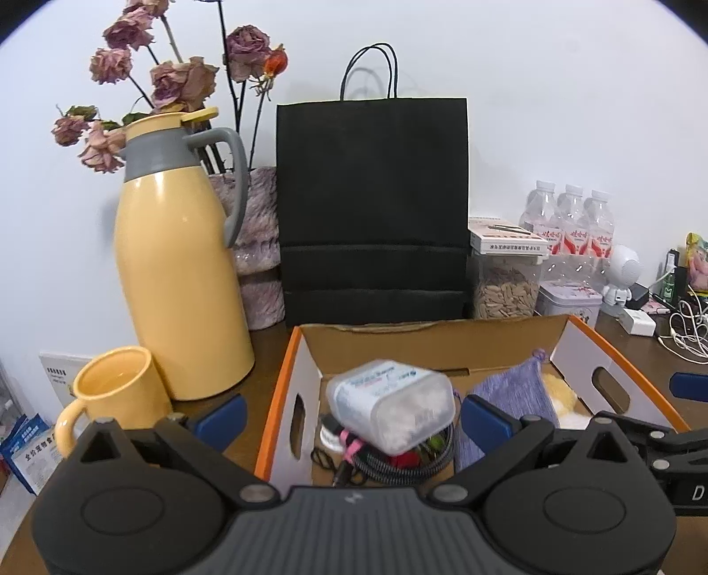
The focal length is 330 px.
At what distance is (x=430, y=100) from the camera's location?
33.6cm

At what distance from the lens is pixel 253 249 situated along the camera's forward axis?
428mm

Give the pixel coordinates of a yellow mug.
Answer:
[115, 389]

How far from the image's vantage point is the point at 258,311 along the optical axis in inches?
18.86

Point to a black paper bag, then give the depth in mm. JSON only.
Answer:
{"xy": [372, 208], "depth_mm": 408}

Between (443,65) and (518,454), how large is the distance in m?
0.558

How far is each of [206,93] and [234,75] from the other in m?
0.045

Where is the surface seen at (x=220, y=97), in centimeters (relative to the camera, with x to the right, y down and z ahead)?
(-22.7, -37.6, 42.7)

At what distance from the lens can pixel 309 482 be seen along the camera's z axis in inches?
9.16

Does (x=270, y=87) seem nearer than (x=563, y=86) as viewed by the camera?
Yes

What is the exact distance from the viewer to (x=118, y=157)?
0.283 m

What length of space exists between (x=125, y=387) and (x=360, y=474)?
218 mm

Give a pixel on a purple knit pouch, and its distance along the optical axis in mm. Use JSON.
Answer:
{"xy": [513, 398], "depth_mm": 234}

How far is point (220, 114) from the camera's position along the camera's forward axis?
44.2 cm

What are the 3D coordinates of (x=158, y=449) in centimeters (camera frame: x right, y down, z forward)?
(-5.9, 3.9, 8.0)

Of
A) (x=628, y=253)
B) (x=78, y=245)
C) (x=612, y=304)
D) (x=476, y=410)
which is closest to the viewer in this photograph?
(x=476, y=410)

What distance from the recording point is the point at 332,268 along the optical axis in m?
0.443

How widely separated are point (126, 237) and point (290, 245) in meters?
0.223

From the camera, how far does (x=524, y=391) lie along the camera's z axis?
0.228 metres

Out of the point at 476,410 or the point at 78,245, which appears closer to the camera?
the point at 476,410

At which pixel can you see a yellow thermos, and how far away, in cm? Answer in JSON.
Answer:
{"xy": [177, 274], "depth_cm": 28.6}
